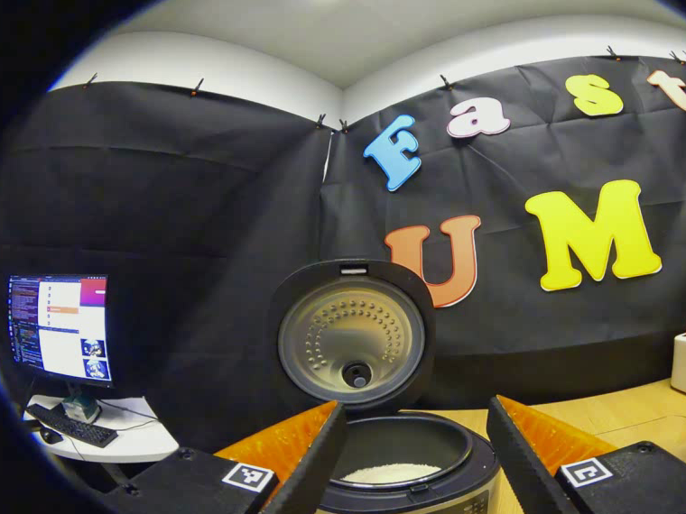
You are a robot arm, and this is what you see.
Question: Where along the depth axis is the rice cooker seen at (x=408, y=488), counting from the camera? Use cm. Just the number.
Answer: 14.9

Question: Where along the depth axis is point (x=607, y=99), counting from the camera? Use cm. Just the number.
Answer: 43.8

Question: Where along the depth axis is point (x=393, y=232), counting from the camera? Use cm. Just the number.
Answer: 90.4

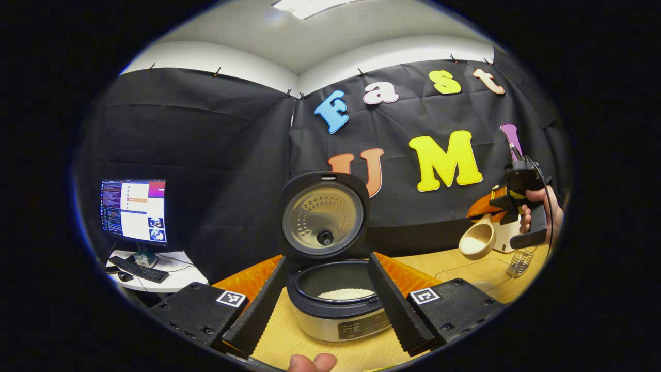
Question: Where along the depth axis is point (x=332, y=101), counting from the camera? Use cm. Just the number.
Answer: 93.7

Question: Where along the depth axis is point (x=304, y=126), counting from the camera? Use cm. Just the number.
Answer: 103.5

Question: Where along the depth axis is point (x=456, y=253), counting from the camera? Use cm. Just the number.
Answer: 47.6

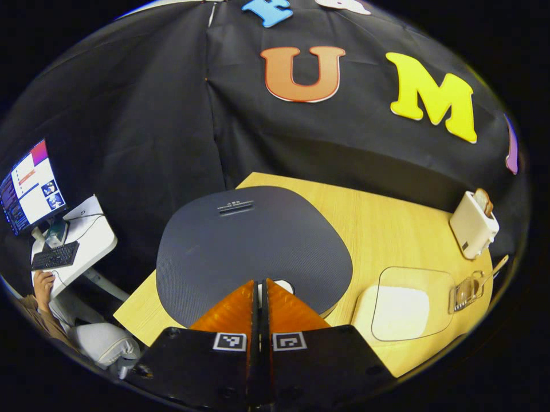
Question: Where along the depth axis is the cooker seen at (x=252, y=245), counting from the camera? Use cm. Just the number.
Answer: 19.0

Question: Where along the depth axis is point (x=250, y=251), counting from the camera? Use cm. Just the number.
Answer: 18.4

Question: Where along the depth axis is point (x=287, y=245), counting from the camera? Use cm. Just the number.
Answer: 19.1

